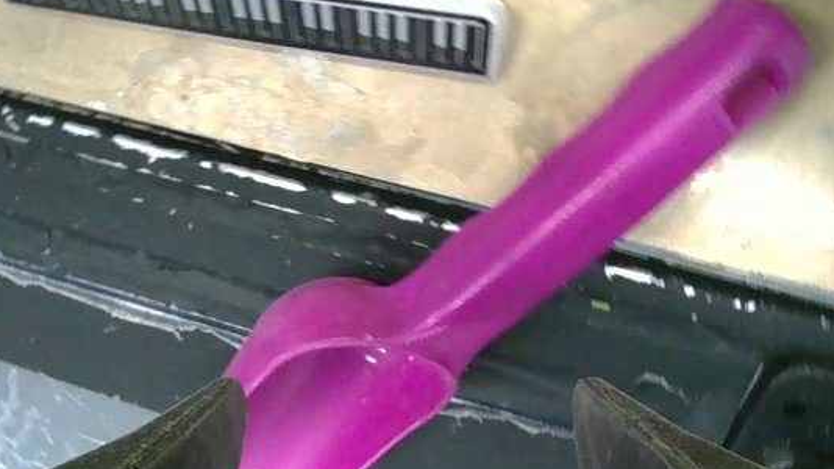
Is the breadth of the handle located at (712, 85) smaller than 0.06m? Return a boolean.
True
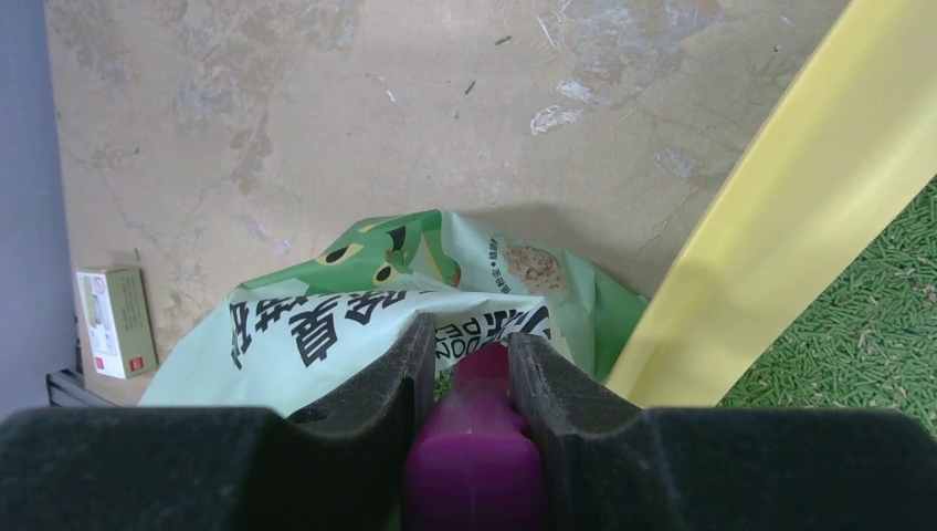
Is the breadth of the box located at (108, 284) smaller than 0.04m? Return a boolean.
False
